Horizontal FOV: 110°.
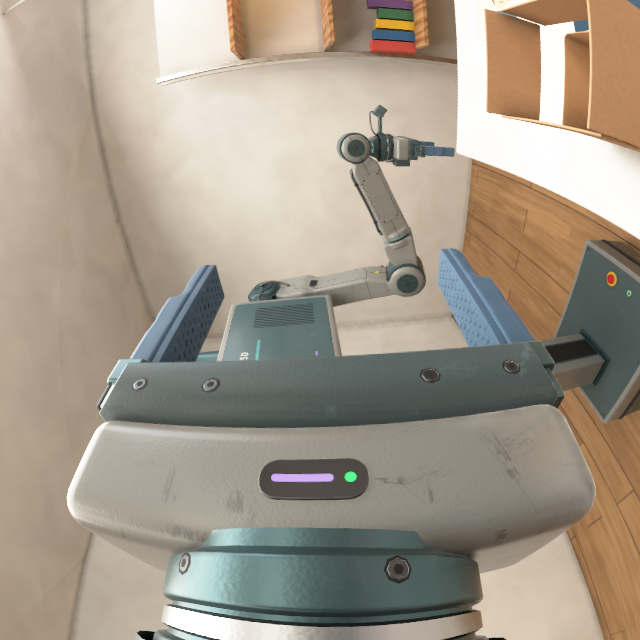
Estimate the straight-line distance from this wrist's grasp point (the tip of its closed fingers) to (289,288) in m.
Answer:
0.78

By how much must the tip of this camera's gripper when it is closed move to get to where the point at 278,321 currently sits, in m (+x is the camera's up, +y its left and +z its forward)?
(-0.027, 0.102, 0.622)

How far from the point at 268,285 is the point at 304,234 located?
1.47 m

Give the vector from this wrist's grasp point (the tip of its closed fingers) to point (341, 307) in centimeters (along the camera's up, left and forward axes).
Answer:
(7.9, -17.2, 255.6)

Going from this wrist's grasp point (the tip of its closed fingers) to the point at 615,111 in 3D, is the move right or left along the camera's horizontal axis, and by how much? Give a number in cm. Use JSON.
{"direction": "right", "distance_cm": 25.3}

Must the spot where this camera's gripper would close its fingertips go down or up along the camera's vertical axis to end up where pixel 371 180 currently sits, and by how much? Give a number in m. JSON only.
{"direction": "up", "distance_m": 0.291}

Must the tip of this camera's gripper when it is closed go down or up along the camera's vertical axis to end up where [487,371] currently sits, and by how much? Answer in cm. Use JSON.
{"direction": "down", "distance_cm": 3.5}

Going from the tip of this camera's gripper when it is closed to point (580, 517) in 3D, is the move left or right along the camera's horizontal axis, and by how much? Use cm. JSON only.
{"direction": "right", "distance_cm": 4.4}

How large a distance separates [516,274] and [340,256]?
126.4 centimetres

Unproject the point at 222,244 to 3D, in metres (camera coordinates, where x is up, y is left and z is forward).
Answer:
(0.554, 0.716, 2.325)

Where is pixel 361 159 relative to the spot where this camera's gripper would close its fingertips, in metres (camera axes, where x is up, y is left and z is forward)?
(0.328, -0.087, 0.504)

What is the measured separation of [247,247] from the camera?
7.733 ft

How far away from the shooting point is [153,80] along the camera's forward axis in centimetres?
158.1

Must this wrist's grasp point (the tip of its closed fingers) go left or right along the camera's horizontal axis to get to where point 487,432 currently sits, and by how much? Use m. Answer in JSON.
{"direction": "right", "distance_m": 0.028}

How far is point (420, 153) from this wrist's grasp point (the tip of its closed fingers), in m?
0.61

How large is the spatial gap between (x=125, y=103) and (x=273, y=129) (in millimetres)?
1068

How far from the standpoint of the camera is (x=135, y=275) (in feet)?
7.83

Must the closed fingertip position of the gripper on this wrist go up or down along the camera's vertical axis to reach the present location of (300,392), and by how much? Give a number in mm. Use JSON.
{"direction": "down", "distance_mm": 39}

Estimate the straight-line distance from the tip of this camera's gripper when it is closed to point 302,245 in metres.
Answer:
2.28

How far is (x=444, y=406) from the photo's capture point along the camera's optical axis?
0.207 ft
